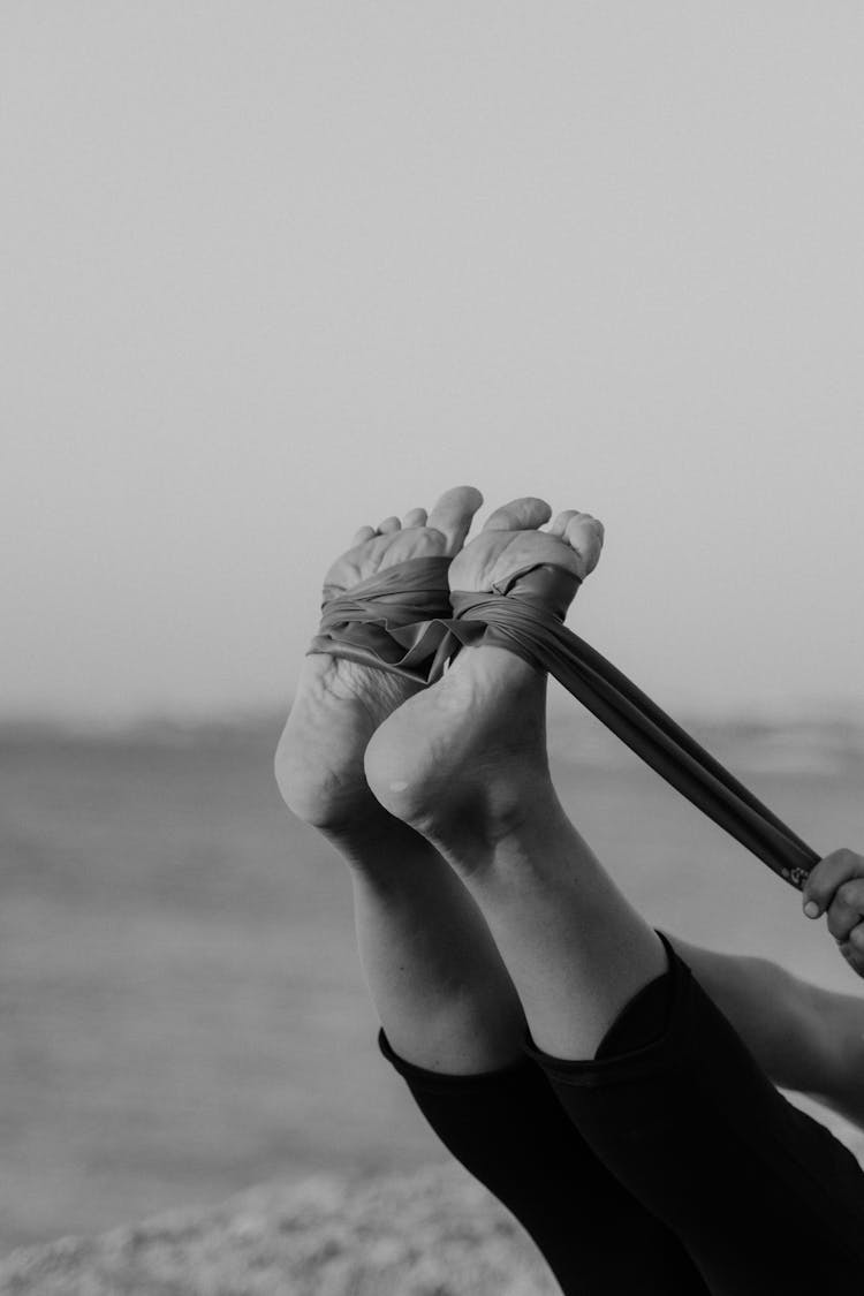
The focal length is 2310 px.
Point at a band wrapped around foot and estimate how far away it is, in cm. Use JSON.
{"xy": [543, 641], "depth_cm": 140.6}
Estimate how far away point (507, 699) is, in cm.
138.5
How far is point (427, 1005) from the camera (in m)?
1.517
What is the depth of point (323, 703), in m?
1.519
